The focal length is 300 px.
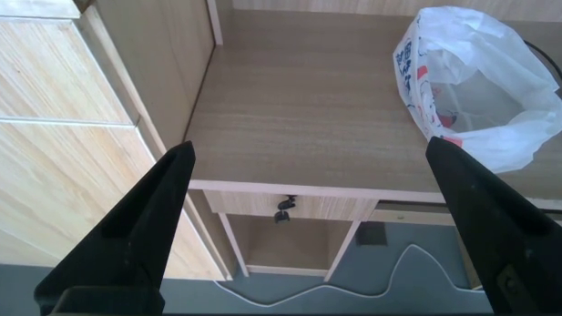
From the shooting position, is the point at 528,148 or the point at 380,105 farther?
the point at 380,105

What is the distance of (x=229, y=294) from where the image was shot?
1.008 meters

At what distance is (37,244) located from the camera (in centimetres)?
78.3

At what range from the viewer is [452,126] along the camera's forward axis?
50.9 cm

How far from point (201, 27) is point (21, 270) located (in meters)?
1.261

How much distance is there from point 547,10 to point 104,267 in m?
0.977

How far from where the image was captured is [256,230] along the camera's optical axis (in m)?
1.002

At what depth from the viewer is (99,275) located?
7.1 cm

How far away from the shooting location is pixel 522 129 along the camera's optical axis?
14.94 inches

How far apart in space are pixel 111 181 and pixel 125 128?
0.155m

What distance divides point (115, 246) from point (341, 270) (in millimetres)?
1085

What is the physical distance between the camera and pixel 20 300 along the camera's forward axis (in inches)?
43.26

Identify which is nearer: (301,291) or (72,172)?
(72,172)

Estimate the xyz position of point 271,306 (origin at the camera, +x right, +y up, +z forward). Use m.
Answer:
(-0.033, -0.497, 0.991)

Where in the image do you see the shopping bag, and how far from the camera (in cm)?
(482,84), 57.3 cm

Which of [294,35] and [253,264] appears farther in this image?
[253,264]

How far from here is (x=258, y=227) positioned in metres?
1.010

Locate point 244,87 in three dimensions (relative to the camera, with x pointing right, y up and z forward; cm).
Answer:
(-7.0, 13.0, 56.4)
